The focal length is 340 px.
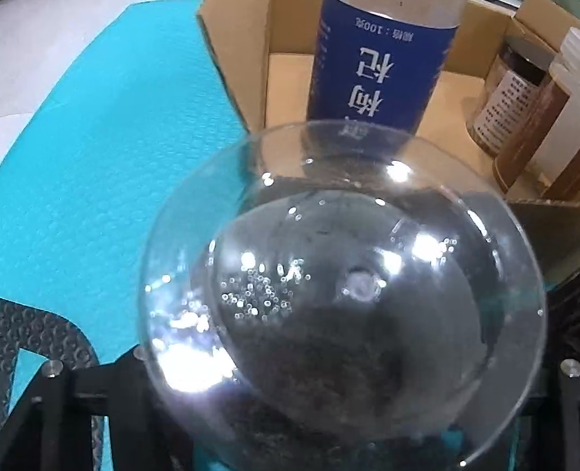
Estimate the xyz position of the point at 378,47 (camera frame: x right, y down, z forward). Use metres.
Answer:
(0.031, -0.067, 0.104)

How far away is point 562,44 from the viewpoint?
0.105 meters

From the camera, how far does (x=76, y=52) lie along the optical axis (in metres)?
0.289

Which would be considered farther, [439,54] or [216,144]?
[216,144]

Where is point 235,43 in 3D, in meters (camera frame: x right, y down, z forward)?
(-0.014, -0.047, 0.073)

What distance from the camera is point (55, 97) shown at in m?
0.224

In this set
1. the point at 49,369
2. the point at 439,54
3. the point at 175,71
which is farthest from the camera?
the point at 175,71

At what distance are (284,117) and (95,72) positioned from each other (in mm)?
192

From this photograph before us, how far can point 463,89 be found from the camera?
0.864 feet

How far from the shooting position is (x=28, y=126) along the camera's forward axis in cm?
20.5

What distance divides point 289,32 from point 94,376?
0.905 ft

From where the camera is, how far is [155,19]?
0.309 metres

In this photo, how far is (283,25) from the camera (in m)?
0.242

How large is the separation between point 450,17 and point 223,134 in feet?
0.501

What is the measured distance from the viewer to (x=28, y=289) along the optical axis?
0.138 meters

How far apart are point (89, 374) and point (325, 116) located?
0.131m

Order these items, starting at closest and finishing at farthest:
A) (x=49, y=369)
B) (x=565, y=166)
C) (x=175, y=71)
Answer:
(x=49, y=369), (x=565, y=166), (x=175, y=71)

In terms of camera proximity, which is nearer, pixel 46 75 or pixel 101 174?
pixel 101 174

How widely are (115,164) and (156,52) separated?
0.148 metres

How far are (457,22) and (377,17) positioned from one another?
33 millimetres

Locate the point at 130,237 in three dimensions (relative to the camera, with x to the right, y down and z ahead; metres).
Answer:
(-0.083, 0.003, 0.162)

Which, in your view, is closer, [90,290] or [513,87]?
[90,290]

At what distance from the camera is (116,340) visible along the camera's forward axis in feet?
0.436
